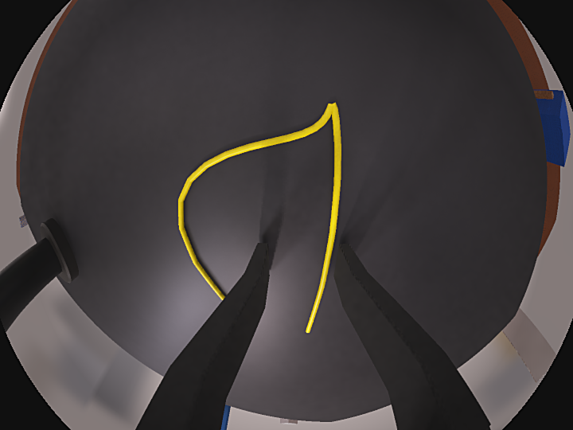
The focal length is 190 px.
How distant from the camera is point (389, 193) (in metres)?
0.09

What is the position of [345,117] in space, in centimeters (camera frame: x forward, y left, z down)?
(8.0, -2.9, -4.7)

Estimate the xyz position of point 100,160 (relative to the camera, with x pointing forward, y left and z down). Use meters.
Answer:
(0.086, 0.135, -0.040)

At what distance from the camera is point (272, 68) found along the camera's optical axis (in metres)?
0.07

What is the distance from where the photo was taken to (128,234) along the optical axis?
0.11m

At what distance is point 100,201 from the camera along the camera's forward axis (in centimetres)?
9.7

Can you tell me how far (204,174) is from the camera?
9.1 centimetres

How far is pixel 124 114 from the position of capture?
76 millimetres

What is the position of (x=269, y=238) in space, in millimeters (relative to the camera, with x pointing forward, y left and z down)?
(103, 9, 13)

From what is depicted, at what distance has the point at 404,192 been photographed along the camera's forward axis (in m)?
0.09

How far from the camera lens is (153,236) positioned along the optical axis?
106 mm

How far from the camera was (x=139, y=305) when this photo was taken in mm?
136
